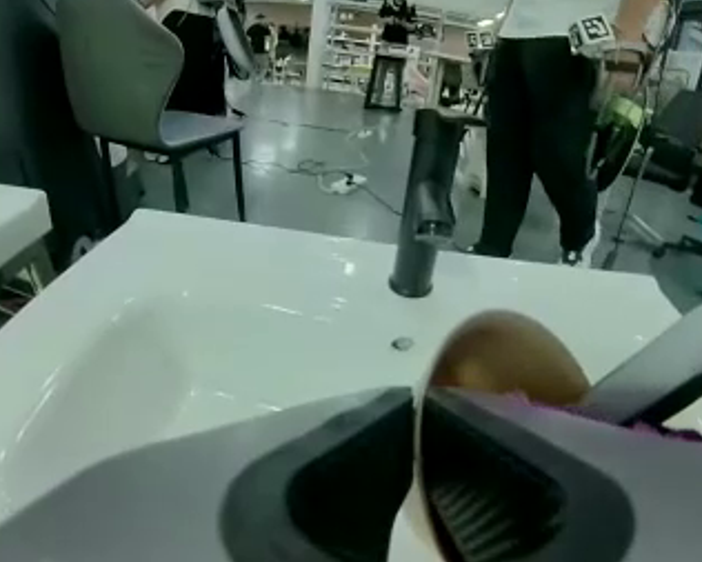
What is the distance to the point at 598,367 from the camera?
26.0 centimetres

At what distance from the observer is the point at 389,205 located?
1.573 m

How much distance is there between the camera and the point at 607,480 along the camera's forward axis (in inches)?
1.87

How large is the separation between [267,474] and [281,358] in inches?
8.87

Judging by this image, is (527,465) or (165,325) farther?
(165,325)

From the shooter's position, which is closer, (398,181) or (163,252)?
(163,252)

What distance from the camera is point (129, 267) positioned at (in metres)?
0.323

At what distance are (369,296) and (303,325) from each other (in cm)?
6.9

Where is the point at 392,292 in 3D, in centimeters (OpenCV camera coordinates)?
(4.0, 1.1, 32.9)

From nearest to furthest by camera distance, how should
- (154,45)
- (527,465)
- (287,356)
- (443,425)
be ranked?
(527,465)
(443,425)
(287,356)
(154,45)

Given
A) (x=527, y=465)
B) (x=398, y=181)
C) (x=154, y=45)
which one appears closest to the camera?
(x=527, y=465)

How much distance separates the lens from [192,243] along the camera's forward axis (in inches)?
14.24

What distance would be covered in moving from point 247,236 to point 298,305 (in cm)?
11.8

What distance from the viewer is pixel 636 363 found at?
84mm

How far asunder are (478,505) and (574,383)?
0.085 meters

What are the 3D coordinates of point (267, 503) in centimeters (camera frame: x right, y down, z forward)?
(-1.5, 3.9, 5.5)

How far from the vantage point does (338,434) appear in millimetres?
83

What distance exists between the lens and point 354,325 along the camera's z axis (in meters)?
0.303

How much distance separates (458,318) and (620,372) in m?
0.218

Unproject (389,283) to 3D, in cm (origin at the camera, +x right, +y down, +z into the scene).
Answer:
(3.8, 0.3, 33.0)

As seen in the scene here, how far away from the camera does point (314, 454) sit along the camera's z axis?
0.072 m
